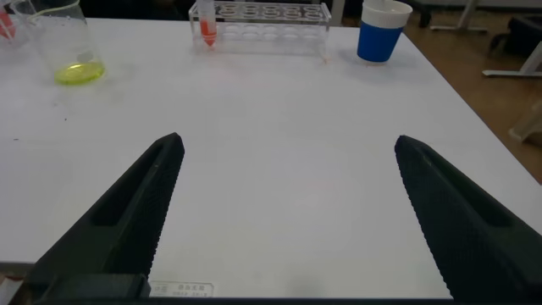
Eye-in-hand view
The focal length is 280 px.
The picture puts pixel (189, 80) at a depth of 43.8 cm.
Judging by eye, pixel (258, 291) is 21.5 cm from the camera.
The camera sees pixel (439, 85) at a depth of 44.8 cm.
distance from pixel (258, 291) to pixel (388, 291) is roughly 10.4 cm
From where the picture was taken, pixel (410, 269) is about 23.1 cm away.
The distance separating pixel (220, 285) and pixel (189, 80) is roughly 32.6 cm.
